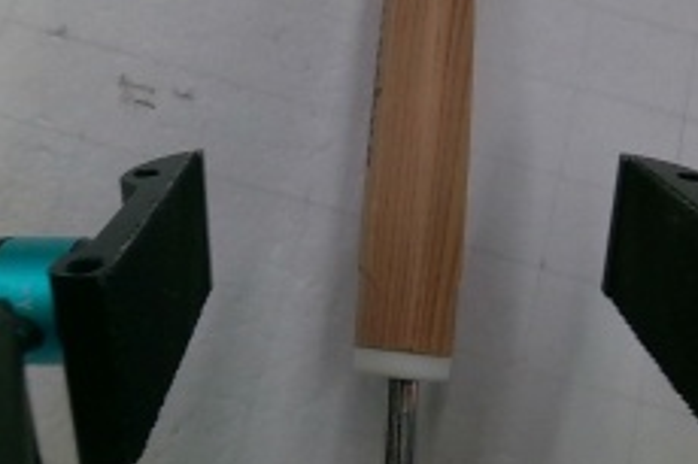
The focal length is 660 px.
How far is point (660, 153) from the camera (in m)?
0.14
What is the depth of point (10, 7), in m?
0.14
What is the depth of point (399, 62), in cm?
12.0
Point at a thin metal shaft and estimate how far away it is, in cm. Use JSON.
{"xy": [402, 398], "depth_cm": 11.3}
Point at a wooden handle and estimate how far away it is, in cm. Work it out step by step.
Pixel: (414, 189)
Opposite edges: (376, 75), (470, 81)
Size in pixels = sqrt((470 - 376)^2 + (81 - 75)^2) = 94 px
True size: about 1.7 cm
Distance from the camera = focal length * true size / size in pixels = 660 * 1.7 / 94 = 11.9 cm
